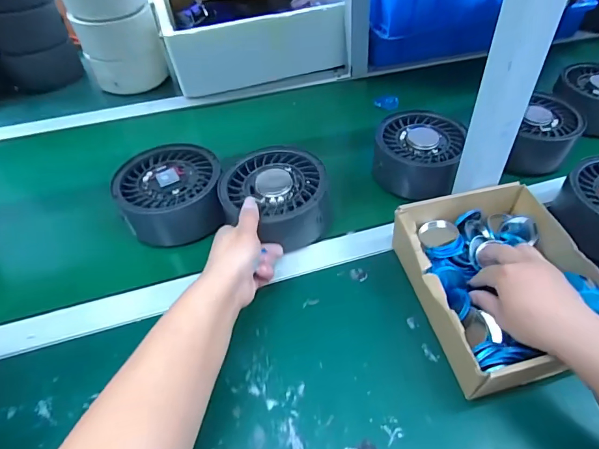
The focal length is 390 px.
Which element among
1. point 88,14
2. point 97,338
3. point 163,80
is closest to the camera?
point 97,338

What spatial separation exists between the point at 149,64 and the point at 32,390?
62.7 cm

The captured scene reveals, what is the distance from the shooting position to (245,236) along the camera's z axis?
0.426 m

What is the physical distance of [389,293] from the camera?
1.526 feet

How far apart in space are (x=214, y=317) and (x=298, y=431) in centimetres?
13.6

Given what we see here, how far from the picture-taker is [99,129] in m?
0.968

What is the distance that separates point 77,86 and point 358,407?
2.940 feet

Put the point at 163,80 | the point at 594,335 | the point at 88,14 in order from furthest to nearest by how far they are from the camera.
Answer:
1. the point at 163,80
2. the point at 88,14
3. the point at 594,335

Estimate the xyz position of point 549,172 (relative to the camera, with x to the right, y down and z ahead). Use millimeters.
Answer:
(396, -82, 589)

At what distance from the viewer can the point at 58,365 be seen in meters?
0.449

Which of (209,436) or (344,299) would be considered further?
(344,299)

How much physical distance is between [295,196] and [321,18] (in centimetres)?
46.7

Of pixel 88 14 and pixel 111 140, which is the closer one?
pixel 88 14

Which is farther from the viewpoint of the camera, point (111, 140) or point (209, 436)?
point (111, 140)

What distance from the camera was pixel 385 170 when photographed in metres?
0.567

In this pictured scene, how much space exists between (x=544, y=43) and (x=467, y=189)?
0.189 meters

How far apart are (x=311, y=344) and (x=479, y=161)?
0.292 meters

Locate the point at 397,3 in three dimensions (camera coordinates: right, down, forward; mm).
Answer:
(179, -402, 702)

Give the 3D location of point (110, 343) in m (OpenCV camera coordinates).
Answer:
(-0.210, 0.134, 0.463)

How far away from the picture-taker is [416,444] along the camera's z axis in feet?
1.166

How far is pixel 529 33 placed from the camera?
0.338 meters

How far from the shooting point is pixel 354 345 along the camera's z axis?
16.70 inches

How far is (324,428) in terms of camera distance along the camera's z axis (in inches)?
14.69
